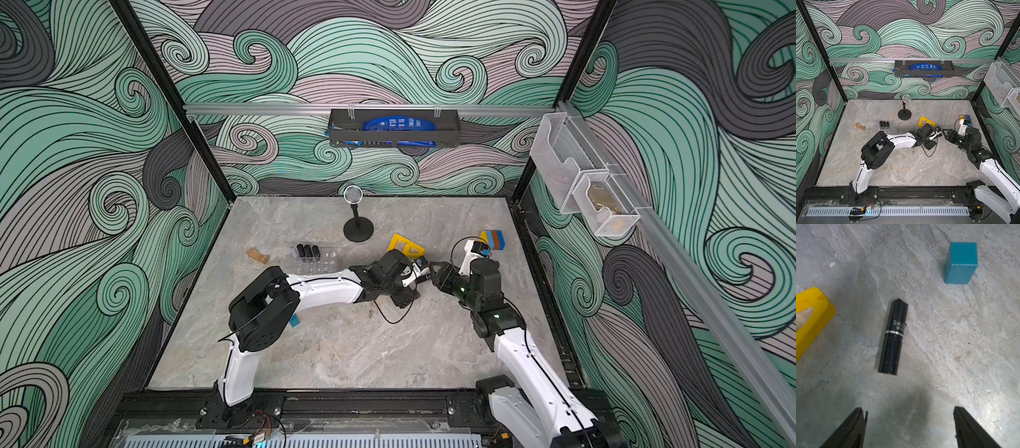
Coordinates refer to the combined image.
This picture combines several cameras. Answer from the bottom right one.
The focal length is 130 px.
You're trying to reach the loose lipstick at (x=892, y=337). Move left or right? I'm going with left.
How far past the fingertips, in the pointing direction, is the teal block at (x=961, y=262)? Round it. The teal block at (x=961, y=262): 10cm.
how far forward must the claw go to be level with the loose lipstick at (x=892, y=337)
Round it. Around 6cm to go.
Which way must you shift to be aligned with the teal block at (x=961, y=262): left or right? Right, as far as I can tell.
